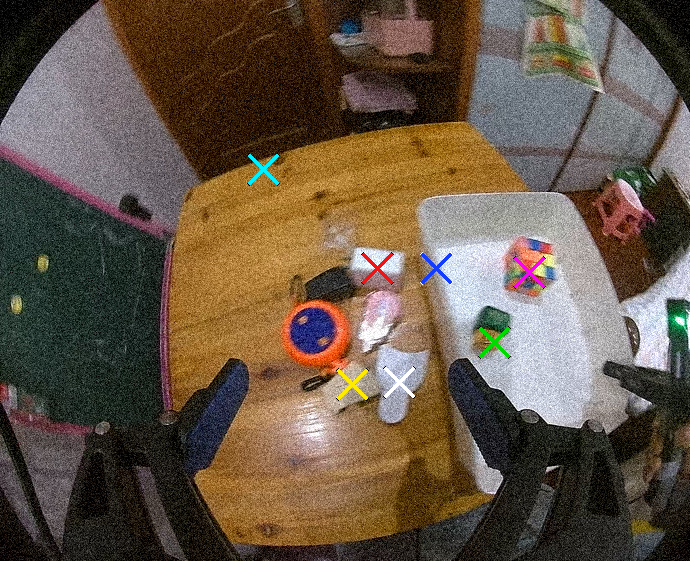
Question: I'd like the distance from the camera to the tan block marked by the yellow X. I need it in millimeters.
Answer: 270 mm

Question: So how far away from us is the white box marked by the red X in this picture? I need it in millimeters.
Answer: 291 mm

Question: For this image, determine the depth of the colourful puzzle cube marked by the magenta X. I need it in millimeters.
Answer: 261 mm

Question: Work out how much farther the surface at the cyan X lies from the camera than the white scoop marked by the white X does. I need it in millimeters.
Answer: 202 mm

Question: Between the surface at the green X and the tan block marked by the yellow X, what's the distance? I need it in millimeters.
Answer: 166 mm

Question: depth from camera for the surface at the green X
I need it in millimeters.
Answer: 260 mm

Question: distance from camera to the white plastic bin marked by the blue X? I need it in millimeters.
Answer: 248 mm

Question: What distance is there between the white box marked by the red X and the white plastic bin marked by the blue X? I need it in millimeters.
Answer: 68 mm

